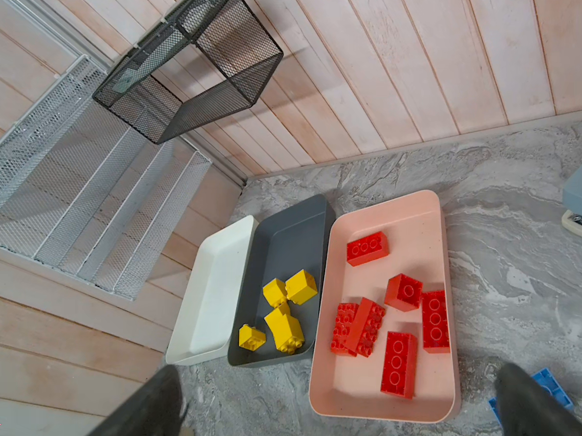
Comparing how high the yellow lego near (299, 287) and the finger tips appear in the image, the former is higher.
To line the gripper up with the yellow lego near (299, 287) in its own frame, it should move 5.6 centimetres left and 27.6 centimetres down.
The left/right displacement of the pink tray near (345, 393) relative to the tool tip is 1.4 centimetres right.
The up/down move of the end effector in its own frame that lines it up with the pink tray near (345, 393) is 31.9 centimetres down.
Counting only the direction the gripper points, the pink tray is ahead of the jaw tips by 20.9 centimetres.
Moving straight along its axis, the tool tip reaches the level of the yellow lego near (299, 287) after 35.0 centimetres.
